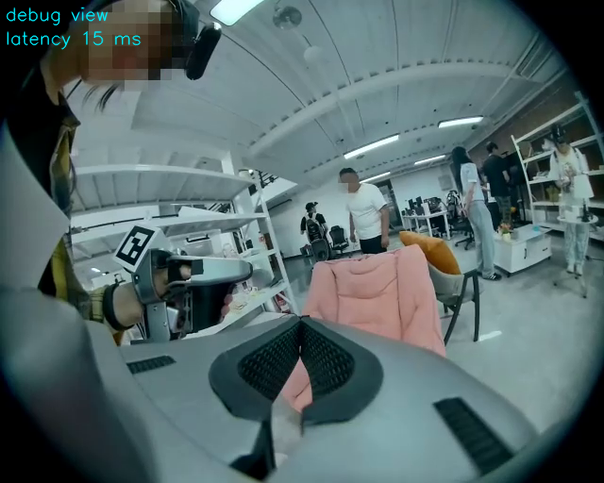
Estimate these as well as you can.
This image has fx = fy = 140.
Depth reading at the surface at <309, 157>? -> 3.18 m.
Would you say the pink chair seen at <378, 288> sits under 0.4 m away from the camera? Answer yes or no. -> No.
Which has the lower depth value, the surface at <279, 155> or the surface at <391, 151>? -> The surface at <279, 155>.
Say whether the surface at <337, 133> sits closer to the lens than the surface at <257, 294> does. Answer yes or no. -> No.
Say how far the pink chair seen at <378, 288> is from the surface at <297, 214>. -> 4.80 m.
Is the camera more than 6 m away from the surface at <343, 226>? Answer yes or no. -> No.
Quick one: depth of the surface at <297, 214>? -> 5.25 m.
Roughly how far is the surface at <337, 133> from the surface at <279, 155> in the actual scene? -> 1.27 m.
